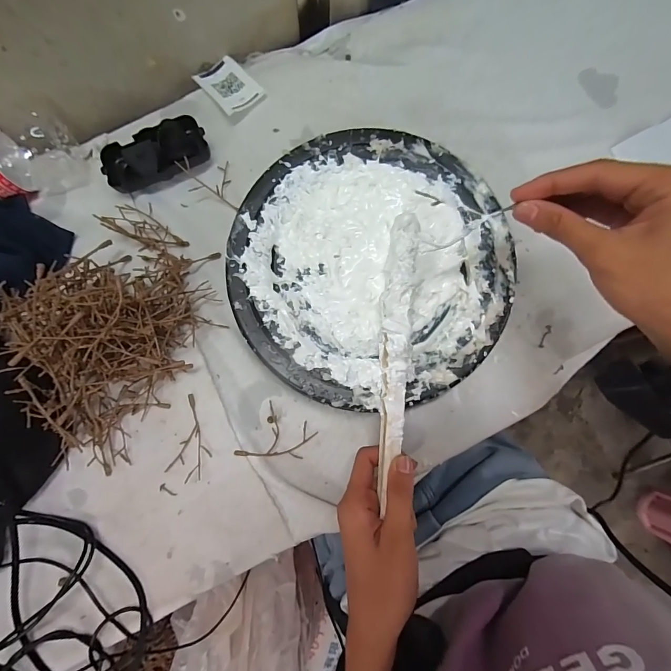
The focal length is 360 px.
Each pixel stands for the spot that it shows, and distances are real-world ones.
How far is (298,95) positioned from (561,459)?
1.17 meters

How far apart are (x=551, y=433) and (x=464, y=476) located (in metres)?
0.78

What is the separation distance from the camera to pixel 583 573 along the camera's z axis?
0.29 m

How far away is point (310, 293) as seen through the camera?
1.161 feet

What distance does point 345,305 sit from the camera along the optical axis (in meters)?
0.35

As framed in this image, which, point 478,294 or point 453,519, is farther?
point 453,519

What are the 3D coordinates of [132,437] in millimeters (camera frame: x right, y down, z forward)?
(-207, 105, 364)

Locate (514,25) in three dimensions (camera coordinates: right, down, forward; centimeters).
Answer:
(22.1, -38.2, 43.9)

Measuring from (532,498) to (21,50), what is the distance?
2.285ft

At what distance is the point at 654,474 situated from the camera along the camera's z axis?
1009 millimetres

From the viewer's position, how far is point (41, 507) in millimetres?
357

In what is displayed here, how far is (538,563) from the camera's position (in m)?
0.33

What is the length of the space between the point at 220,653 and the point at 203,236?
614 millimetres

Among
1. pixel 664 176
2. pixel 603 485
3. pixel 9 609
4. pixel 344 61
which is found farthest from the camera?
pixel 603 485

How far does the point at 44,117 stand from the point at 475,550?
62.6 cm

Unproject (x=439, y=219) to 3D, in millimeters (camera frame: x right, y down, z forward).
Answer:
(101, -113, 345)

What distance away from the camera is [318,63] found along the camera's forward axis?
1.370ft

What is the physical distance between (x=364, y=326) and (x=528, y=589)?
262 mm

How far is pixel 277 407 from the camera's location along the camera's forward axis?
365mm

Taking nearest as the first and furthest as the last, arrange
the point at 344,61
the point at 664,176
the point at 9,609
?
the point at 664,176 → the point at 9,609 → the point at 344,61

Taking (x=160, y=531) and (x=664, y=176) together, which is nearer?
(x=664, y=176)

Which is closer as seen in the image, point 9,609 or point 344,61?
point 9,609

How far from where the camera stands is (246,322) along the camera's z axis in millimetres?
340
